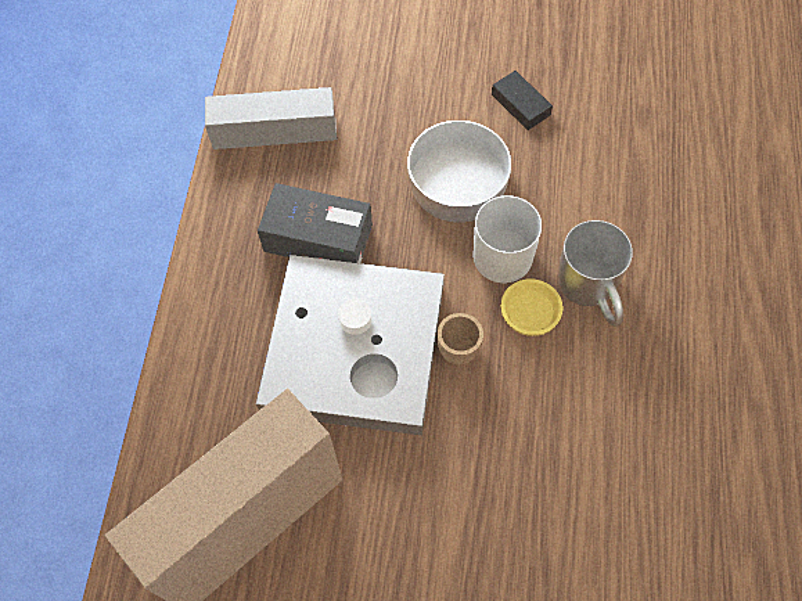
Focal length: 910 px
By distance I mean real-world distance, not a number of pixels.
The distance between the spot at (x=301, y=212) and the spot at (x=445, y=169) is 19.6 cm.
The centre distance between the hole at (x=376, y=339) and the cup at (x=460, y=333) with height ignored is 9.2 cm.
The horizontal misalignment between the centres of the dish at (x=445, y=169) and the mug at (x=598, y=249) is 20.3 cm.
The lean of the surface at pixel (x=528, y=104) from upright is 90°.
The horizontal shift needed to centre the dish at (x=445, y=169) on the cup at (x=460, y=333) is 22.5 cm.
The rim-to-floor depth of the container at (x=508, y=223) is 6.9 cm.
